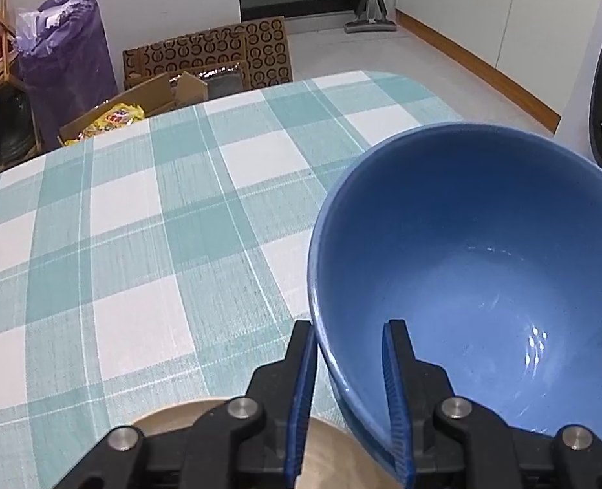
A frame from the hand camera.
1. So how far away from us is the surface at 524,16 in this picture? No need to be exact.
~1067 millimeters
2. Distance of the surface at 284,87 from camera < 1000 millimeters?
yes
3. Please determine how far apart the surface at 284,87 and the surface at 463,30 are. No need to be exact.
~1343 millimeters
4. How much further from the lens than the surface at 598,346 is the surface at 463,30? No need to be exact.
~1256 millimeters
